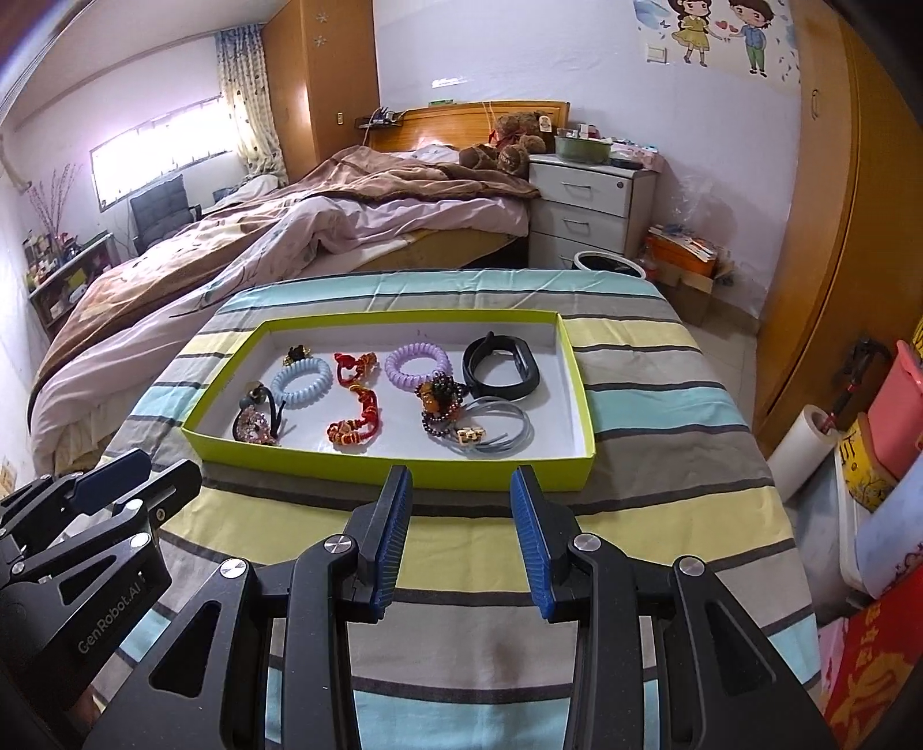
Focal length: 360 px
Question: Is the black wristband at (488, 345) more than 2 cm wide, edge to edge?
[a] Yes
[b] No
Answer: a

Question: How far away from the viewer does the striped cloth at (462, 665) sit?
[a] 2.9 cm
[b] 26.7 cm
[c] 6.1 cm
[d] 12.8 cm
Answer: d

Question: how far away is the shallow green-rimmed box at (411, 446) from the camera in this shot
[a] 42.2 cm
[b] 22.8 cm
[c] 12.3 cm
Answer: b

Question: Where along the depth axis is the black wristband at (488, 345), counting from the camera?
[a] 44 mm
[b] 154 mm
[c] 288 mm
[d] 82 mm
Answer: c

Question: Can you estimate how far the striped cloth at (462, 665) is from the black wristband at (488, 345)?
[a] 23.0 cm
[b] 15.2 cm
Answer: a

